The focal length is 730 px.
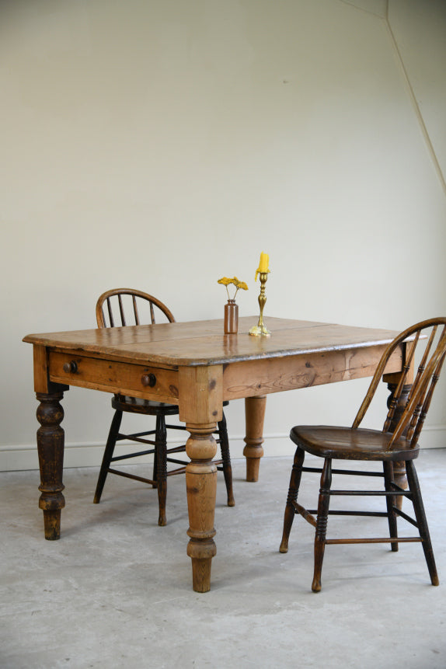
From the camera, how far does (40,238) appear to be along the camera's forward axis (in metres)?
3.76

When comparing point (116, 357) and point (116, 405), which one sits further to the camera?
point (116, 405)

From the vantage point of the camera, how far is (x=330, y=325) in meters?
3.35

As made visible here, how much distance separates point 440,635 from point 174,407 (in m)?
1.33

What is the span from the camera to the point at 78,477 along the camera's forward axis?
3.70 meters

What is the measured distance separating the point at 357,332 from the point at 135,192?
153 cm

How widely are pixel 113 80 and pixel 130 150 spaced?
0.36 meters

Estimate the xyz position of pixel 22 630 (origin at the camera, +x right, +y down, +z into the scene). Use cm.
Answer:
(-57, 85, 209)

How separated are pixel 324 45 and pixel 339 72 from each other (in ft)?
0.56

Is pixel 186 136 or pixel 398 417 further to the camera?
pixel 186 136

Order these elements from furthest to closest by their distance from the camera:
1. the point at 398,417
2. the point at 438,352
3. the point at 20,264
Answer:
the point at 20,264
the point at 398,417
the point at 438,352

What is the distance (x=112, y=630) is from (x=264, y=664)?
0.46 metres

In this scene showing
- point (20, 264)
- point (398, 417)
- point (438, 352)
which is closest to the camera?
point (438, 352)

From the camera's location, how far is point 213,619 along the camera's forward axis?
2154 millimetres

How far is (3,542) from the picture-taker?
2775 millimetres

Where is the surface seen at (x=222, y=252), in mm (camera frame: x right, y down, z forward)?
(-2, -453, 4059)

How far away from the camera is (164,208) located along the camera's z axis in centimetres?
394

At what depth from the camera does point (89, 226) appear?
3.83 meters

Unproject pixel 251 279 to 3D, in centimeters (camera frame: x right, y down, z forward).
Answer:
(16, -31, 411)

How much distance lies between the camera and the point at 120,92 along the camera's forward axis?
12.5 ft

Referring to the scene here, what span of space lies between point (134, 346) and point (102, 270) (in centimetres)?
149

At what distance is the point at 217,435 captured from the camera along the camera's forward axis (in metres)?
4.16
